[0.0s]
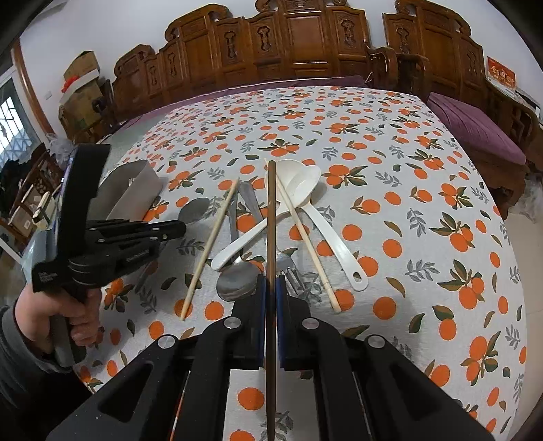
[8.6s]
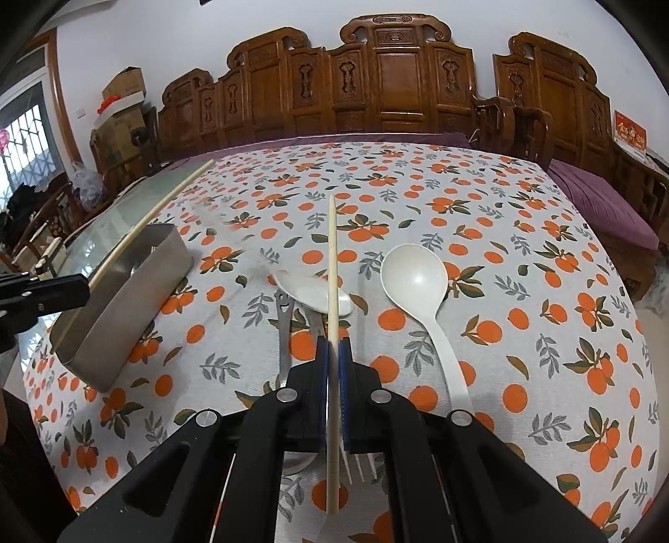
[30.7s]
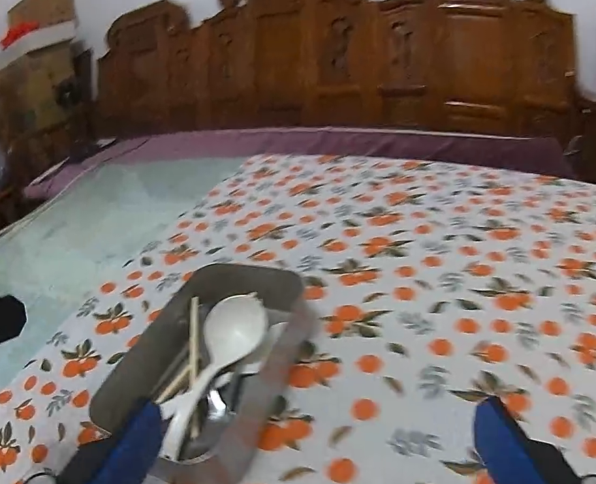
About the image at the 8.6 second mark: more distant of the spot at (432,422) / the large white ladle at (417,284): large white ladle at (417,284)
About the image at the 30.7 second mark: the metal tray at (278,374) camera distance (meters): 0.310
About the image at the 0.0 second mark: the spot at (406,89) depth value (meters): 0.603
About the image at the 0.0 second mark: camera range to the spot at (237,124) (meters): 0.423
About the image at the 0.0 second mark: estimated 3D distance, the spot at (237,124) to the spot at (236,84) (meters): 0.972
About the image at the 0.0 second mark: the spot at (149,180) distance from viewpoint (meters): 0.290
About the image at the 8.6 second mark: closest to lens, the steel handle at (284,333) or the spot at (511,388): spot at (511,388)
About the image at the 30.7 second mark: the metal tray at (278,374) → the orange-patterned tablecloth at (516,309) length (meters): 0.250
